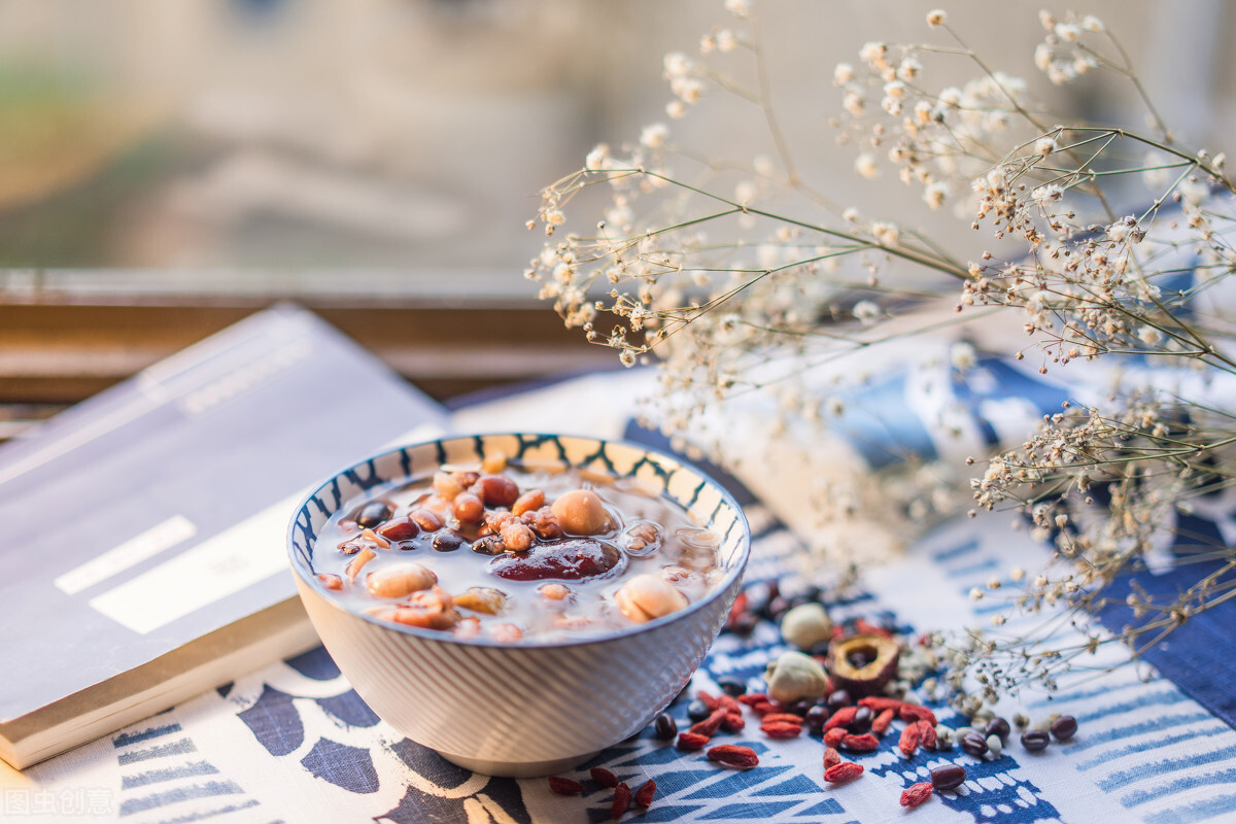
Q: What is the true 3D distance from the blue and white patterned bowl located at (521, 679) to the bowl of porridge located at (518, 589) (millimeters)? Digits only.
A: 35
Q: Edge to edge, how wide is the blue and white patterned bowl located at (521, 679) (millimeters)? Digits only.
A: 100
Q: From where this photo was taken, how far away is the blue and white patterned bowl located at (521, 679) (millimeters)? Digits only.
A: 341
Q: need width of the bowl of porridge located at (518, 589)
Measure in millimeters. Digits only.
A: 111
